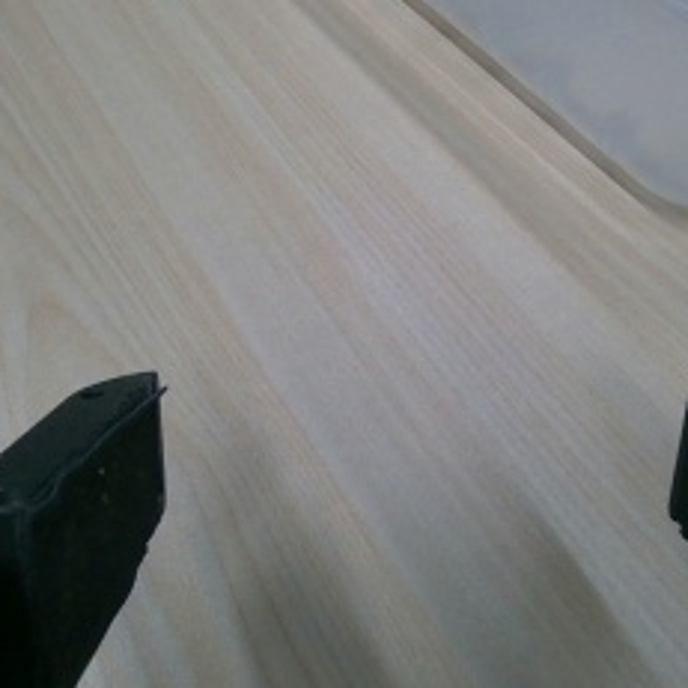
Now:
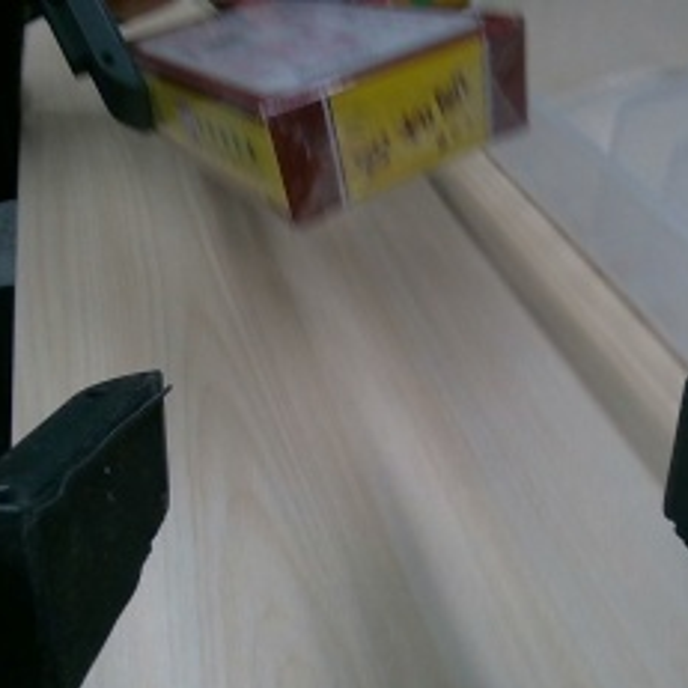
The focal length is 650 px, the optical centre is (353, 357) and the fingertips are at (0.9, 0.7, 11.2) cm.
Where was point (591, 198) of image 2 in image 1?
out of view
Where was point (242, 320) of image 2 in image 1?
[18, 110]
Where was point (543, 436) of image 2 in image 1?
[403, 201]
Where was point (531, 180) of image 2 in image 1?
out of view
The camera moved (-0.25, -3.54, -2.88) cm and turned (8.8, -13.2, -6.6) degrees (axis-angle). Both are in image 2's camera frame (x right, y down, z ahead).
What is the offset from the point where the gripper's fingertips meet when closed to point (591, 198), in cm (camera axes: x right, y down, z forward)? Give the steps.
In image 1: out of view, so can't triangulate
Estimated depth ≈ 20.8 cm
Right of the camera = (x - centre x) * depth / focal length = (591 - 353) * 20.8 / 650 = 7.6 cm
Down from the camera = (y - centre y) * depth / focal length = (198 - 357) * 20.8 / 650 = -5.1 cm
Offset = (right, down, depth) - fingertips = (7.6, -5.1, 20.8) - (0.9, 0.7, 11.2) = (6.7, -5.8, 9.6) cm
Would the fingertips close on that exact spot? no
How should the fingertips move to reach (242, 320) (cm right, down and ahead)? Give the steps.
In image 1: (18, 110)
Lens distortion: small
Without the rotation = (18, 110) rotated by (-8.8, 13.2, 6.6) degrees = (221, 209)
Disparity in y = 209 - 320 = -111 px
Pixels from centre = 209 - 357 = -148 px
Depth = (focal length * move down - pixels from centre * move ahead) / disparity = (650 * (-3.54) - (-148) * (-2.88)) / (-111) = (-2301 - 426.24) / (-111) = -2727.24 / (-111) = 24.6 cm
Right of the camera = (x - centre x) * depth / focal length = (242 - 353) * 24.6 / 650 = -4.2 cm
Down from the camera = (y - centre y) * depth / focal length = (320 - 357) * 24.6 / 650 = -1.4 cm
Offset = (right, down, depth) - fingertips = (-4.2, -1.4, 24.6) - (0.9, 0.7, 11.2) = (-5.1, -2.1, 13.4) cm
Would the fingertips close on that exact spot? no
